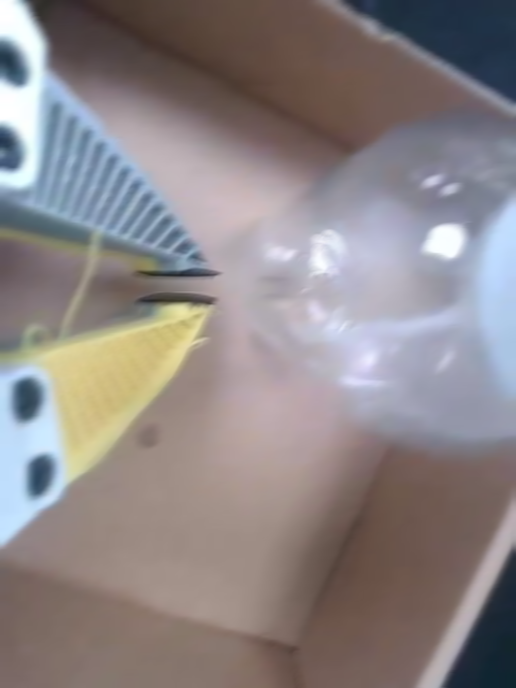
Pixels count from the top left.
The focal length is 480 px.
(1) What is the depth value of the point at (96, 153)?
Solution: 3.6 inches
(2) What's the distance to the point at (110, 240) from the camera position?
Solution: 3.9 inches
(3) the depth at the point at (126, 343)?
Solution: 3.9 inches
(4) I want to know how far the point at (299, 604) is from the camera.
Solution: 7.7 inches
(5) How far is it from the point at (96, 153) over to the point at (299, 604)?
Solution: 7.1 inches
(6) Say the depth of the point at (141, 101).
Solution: 6.8 inches
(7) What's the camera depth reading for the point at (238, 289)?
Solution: 7.1 inches
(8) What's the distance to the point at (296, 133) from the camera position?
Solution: 7.4 inches
